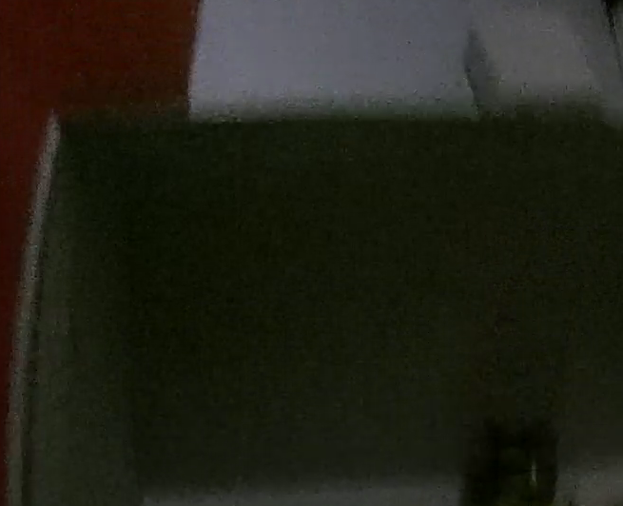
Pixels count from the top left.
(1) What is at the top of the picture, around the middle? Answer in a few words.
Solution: A pale, whitish flat surface
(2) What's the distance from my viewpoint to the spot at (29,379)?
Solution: 0.191m.
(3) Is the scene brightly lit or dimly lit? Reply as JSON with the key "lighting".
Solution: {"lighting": "dim"}
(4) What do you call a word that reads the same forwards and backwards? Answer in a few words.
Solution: A palindrome
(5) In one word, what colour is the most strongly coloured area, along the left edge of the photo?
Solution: Red
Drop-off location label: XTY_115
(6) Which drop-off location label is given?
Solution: The drop-off location label is XTY_115.
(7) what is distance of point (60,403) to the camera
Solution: 0.211m.
